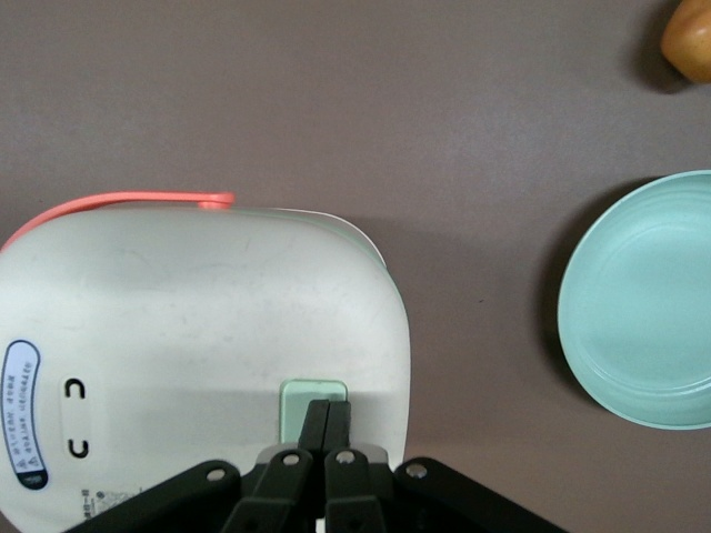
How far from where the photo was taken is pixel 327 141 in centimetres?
32.3

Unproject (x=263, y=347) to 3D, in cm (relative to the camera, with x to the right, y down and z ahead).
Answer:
(-3.6, 3.0, 16.0)

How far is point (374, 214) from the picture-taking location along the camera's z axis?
0.33m

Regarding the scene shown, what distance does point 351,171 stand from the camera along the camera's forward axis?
12.85 inches

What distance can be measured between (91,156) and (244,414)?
0.27m

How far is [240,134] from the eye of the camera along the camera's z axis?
0.32m

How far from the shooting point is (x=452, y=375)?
1.151 ft

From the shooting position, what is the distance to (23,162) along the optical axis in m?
0.33

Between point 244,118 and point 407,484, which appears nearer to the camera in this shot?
point 407,484

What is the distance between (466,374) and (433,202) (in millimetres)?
143

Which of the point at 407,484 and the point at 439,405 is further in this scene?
the point at 439,405

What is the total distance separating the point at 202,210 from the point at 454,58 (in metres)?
0.23

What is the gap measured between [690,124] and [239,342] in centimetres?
35.7

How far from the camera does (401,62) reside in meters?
0.31

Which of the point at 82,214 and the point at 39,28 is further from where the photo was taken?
the point at 39,28

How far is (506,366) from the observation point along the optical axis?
0.35 meters

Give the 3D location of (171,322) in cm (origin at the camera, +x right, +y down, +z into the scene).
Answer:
(-7.0, 2.1, 15.8)
